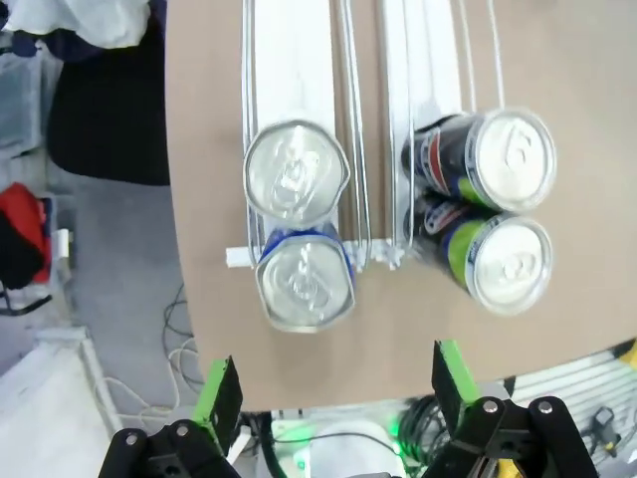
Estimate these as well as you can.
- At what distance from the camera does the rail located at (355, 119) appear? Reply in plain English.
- The rail located at (355, 119) is at a depth of 11.7in.
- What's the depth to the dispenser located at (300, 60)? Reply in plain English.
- The distance between the lens and the dispenser located at (300, 60) is 11.0in.
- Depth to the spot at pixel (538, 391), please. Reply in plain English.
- From the lens, the spot at pixel (538, 391) is about 21.3in away.
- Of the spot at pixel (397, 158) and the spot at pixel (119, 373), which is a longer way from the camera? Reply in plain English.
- Ranking the spot at pixel (397, 158) and the spot at pixel (119, 373) by depth, the farther comes out as the spot at pixel (119, 373).
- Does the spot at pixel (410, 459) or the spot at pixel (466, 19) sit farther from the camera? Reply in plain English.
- In terms of distance to the camera, between the spot at pixel (410, 459) and the spot at pixel (466, 19) the larger belongs to the spot at pixel (410, 459).
